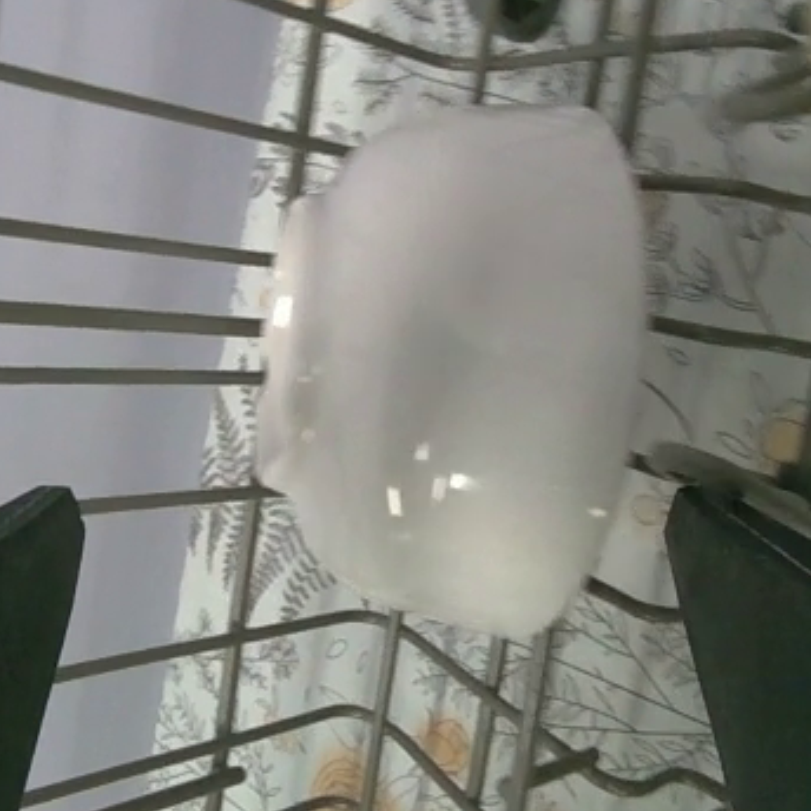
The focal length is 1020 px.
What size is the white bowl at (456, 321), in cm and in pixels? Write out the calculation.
Real size ≈ 9.6 cm
Edge pixels: (426, 614), (477, 109)
Apparent size = sqrt((477 - 426)^2 + (614 - 109)^2) = 508 px
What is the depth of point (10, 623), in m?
0.120
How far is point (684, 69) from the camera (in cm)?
26.8
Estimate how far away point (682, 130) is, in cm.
26.7
